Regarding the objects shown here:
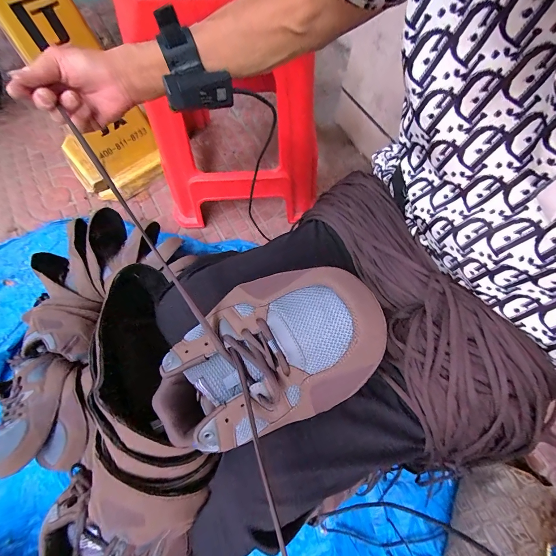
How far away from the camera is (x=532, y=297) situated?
210 millimetres

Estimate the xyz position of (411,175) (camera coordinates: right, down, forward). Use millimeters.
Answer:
(124, -95, 262)

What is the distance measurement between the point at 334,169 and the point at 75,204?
0.816 meters

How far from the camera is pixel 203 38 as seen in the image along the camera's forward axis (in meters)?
0.295

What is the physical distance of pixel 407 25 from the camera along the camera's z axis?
185 mm

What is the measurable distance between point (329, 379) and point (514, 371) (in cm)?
19.2

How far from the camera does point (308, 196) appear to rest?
77.5cm

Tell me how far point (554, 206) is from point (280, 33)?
0.298 metres

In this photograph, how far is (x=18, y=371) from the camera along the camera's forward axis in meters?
0.517

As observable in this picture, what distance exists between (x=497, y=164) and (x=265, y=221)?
25.43 inches

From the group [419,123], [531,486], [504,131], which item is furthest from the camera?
[531,486]

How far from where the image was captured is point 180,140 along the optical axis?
60.4cm

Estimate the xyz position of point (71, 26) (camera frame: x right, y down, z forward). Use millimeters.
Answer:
(-421, -513, 575)

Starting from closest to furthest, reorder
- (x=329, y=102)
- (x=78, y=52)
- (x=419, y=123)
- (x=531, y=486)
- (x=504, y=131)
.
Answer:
1. (x=504, y=131)
2. (x=419, y=123)
3. (x=78, y=52)
4. (x=531, y=486)
5. (x=329, y=102)

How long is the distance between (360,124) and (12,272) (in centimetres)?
110.3

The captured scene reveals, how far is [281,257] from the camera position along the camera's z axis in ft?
1.250

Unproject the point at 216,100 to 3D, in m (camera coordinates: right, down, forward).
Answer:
(-0.066, -0.192, 0.305)

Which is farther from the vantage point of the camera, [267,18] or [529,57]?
[267,18]

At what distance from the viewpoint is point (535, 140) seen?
0.177 m

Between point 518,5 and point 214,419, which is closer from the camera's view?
point 518,5

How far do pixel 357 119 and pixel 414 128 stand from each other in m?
0.828

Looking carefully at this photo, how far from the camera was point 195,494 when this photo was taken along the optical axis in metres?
0.283

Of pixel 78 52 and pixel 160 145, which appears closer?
pixel 78 52
